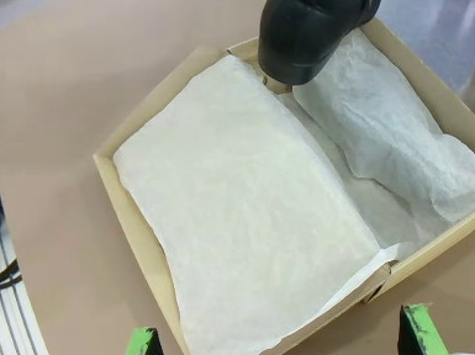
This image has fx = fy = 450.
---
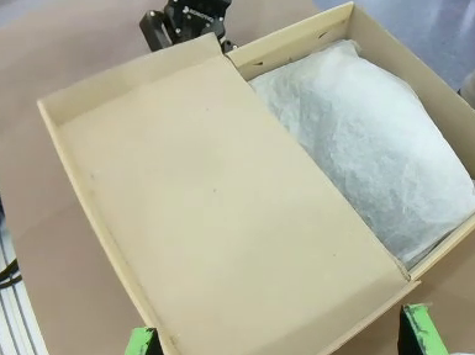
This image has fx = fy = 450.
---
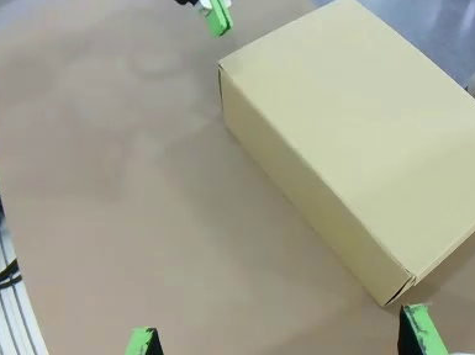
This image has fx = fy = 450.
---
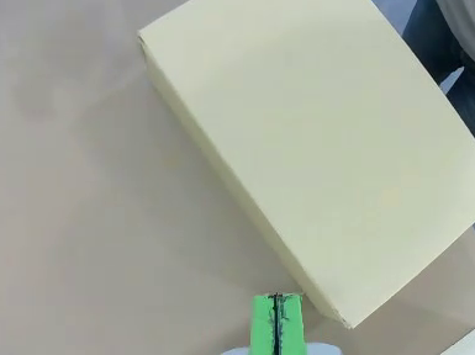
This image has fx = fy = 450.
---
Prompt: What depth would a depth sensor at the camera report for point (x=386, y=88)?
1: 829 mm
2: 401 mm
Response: 2

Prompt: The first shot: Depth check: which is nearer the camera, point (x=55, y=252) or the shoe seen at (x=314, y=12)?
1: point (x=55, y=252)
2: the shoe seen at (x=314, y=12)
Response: 2

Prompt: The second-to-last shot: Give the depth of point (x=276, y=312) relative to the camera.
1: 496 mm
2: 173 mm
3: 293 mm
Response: 1

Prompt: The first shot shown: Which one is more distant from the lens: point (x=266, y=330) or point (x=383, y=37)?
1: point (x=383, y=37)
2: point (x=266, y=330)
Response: 1

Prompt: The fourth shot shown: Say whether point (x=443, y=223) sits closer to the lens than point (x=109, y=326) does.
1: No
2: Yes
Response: 2

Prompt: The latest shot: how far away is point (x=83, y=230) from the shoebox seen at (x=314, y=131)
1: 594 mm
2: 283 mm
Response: 2

